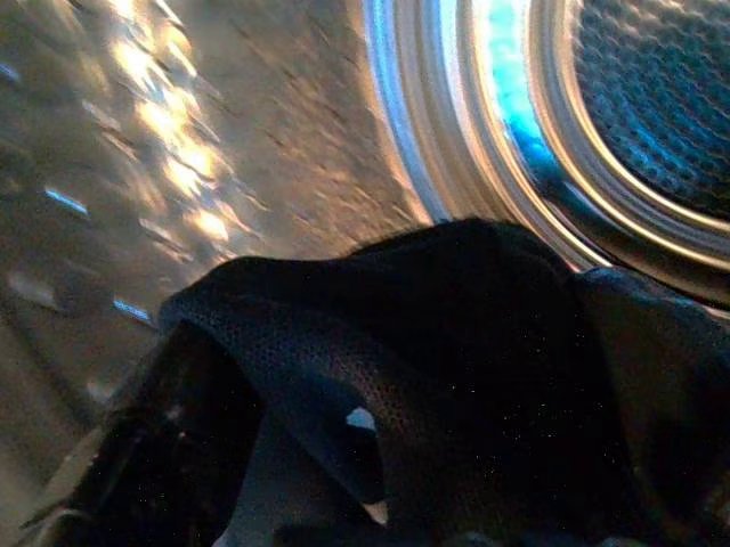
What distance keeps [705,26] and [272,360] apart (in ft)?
1.434

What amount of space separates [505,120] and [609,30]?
0.103 metres

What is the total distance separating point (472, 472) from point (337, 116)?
1.124 feet

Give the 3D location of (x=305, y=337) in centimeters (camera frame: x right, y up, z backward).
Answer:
(-0.8, -0.9, -6.3)

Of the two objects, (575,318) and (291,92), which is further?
(291,92)

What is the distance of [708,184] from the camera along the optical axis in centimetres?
38.2

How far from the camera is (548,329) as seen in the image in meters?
0.088

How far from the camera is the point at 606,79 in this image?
38.9 cm

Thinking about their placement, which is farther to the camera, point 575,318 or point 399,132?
point 399,132

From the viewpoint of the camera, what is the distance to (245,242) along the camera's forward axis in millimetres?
319

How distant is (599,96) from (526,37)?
81 mm

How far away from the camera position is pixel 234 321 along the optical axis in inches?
2.58

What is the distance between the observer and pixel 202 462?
0.209 ft

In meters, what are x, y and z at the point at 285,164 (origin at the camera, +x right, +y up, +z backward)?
(-0.059, 0.077, -0.340)

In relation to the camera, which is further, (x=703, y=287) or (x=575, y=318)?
(x=703, y=287)

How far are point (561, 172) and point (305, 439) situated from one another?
410mm

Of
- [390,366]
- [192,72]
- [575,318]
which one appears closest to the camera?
[390,366]

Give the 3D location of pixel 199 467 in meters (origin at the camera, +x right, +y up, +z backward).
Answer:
(-0.023, -0.027, -0.063)

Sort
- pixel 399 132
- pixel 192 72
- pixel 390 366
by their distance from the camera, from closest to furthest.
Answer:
pixel 390 366
pixel 192 72
pixel 399 132

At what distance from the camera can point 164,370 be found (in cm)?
6.4

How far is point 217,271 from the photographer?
7.5 cm

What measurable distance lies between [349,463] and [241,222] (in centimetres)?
26.2

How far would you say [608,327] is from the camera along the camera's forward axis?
0.083m
